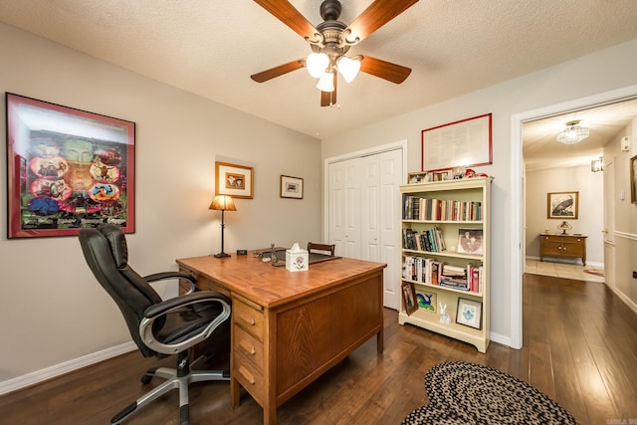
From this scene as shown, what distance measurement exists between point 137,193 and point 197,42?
1.35 metres

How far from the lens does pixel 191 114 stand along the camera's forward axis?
2.40 m

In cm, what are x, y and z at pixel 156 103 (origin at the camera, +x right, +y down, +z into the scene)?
(-151, -102, 219)

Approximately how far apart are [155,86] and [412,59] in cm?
229

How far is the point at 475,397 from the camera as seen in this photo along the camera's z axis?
1.48m

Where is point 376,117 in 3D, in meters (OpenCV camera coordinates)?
(0.75, -1.21, 3.01)

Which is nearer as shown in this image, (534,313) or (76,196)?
(76,196)

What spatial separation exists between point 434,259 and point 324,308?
1731 mm

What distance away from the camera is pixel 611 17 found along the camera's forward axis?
1465mm

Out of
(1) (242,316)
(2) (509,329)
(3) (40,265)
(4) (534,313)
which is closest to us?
(1) (242,316)

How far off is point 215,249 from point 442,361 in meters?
2.38

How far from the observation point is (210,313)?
1.51m

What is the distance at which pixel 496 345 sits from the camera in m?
2.15

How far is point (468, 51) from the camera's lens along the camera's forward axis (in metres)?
1.78

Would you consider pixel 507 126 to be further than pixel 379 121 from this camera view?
No

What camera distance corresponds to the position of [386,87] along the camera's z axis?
226 centimetres

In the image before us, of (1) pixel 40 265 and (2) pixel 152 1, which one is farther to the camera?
(1) pixel 40 265

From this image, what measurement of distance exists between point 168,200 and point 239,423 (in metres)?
1.88

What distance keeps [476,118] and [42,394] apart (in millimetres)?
4095

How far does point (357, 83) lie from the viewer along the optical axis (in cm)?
220

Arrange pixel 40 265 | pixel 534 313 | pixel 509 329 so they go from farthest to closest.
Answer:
1. pixel 534 313
2. pixel 509 329
3. pixel 40 265

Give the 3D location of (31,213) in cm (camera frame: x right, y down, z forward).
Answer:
(-202, 1, 164)

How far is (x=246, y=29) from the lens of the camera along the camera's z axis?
158cm
